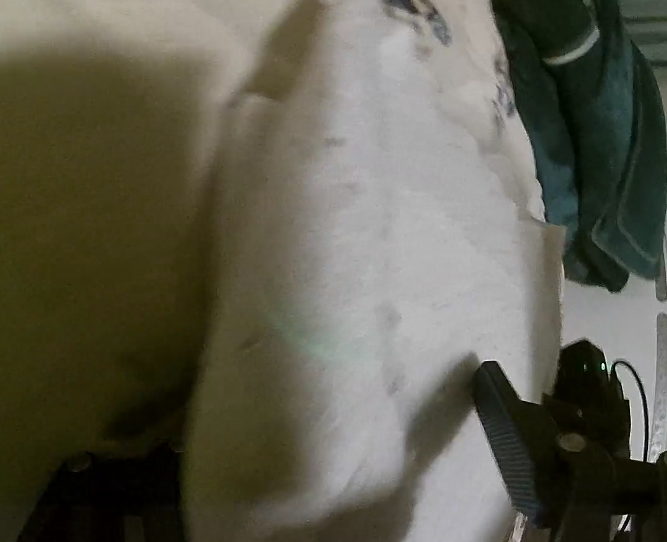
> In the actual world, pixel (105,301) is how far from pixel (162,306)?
It's about 1.6 cm.
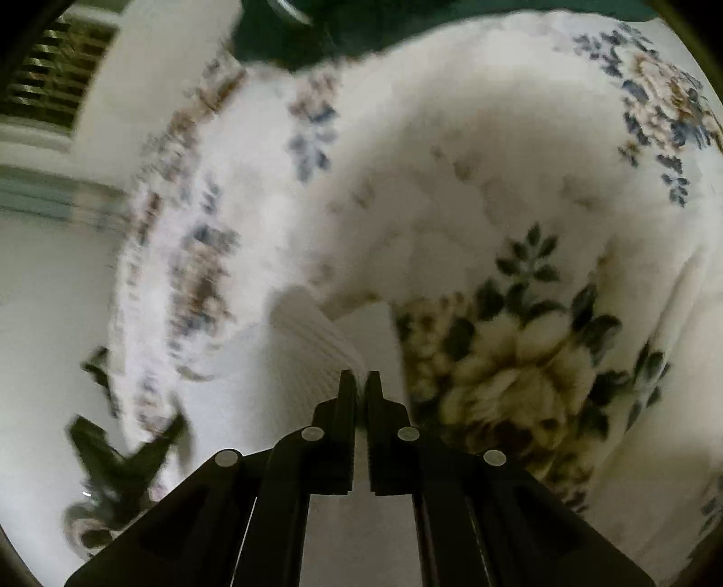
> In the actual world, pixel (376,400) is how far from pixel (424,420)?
It's about 10.1 cm.
